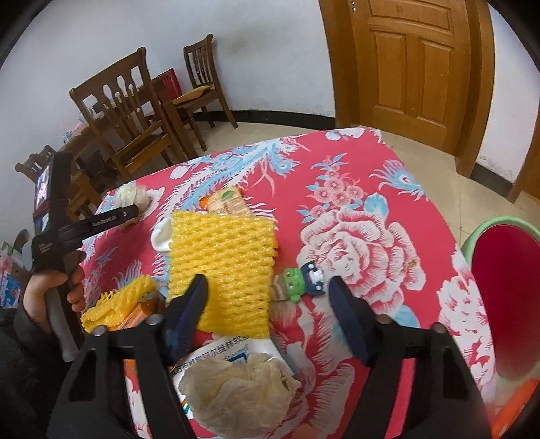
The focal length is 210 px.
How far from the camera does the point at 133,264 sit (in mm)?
219

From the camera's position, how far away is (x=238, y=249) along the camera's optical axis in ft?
0.426

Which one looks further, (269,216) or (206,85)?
(206,85)

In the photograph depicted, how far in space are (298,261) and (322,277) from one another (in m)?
0.031

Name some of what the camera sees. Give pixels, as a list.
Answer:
- yellow foam fruit net (219, 266)

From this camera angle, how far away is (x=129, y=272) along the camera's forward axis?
0.695 ft

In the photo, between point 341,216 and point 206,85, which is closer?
point 341,216

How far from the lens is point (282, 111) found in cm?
144.2

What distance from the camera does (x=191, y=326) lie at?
0.274ft

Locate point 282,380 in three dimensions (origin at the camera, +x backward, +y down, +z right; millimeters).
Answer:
(-88, 84, 8)

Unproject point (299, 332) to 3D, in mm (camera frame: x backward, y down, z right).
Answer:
(-139, 81, 24)

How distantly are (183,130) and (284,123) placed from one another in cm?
78.8

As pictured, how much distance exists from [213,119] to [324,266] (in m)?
2.202

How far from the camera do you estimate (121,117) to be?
0.714 metres

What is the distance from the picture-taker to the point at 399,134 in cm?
115.5

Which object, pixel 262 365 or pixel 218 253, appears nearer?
pixel 262 365

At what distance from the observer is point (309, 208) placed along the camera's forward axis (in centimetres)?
21.5

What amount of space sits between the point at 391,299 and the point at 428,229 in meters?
0.088
